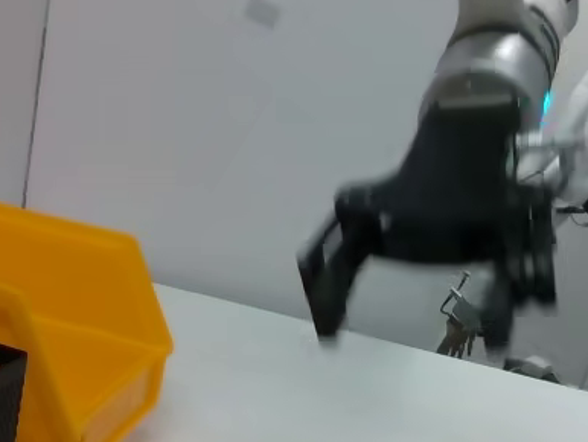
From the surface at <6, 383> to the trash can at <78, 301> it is 18.8 cm.
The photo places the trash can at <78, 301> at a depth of 54.0 cm.
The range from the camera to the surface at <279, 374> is 70.2 cm.
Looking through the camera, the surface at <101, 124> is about 86.9 cm away.
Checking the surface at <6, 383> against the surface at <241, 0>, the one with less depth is the surface at <6, 383>.
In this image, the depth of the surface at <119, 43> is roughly 85.2 cm.
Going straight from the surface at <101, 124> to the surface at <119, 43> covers 7.6 cm.
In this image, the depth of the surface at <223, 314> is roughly 81.6 cm.
